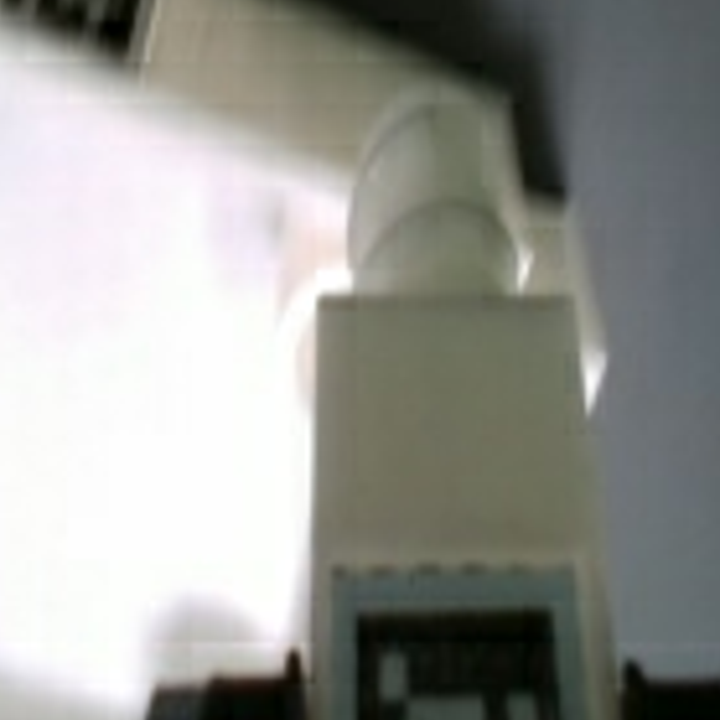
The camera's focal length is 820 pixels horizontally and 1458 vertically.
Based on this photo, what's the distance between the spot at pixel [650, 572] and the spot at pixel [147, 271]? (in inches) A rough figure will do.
6in
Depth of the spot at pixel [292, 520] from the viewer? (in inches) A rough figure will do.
8in
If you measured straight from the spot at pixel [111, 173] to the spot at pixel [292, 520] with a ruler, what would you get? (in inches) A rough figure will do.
3in
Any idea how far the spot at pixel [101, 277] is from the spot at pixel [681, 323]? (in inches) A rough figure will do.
5in
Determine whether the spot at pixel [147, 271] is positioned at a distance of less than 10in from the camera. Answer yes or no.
yes
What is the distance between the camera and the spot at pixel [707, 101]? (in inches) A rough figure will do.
7in
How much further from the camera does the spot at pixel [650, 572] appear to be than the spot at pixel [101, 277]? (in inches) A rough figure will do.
2in
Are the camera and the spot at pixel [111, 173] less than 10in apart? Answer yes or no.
yes
